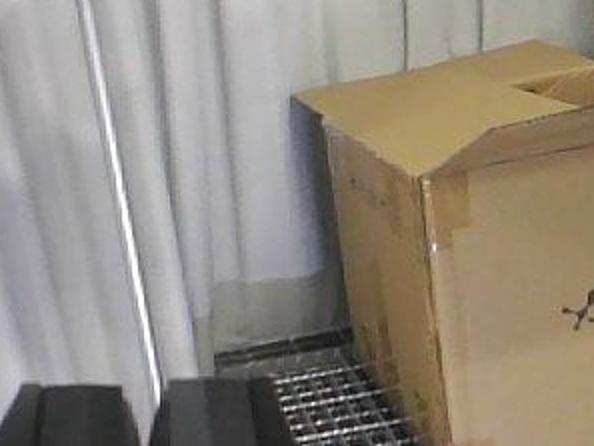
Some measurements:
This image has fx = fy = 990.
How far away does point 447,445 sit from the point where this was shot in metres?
1.42 meters
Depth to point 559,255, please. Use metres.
1.35 meters
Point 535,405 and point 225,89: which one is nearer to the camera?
point 535,405
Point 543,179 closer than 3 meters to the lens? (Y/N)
Y
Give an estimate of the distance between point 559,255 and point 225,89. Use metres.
0.77 meters
